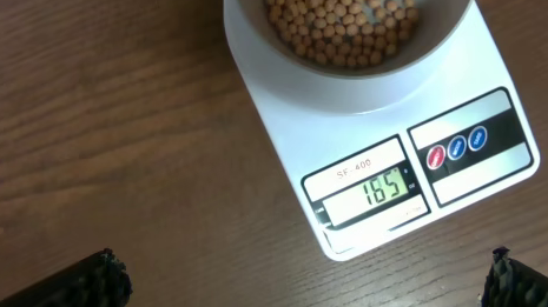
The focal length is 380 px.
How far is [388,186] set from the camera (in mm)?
237

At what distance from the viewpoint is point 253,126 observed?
26.3 cm

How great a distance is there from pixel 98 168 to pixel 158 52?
0.090 metres

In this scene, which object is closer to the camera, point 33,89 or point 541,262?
point 541,262

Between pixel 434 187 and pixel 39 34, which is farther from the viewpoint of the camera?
pixel 39 34

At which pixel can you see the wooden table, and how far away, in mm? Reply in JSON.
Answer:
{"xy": [70, 109], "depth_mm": 276}

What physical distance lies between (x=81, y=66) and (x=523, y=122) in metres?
0.297

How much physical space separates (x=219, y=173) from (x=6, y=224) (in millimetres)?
153

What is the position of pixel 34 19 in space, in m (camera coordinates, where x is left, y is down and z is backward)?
(0.166, -0.094, -0.279)

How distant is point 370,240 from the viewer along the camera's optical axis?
0.789 ft

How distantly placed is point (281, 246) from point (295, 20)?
14.6cm

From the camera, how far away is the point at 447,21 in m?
0.181

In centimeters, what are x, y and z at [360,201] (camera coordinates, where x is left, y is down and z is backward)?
(-5.5, 3.0, -23.8)

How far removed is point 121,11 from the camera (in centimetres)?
27.2

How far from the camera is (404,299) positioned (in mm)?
253

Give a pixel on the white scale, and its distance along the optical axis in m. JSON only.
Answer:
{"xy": [294, 139], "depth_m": 0.238}

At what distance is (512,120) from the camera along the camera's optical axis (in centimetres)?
22.7

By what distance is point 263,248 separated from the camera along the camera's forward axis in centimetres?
26.3

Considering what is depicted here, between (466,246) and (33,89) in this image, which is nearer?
(466,246)

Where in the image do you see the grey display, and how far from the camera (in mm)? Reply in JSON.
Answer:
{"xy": [371, 188], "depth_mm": 237}
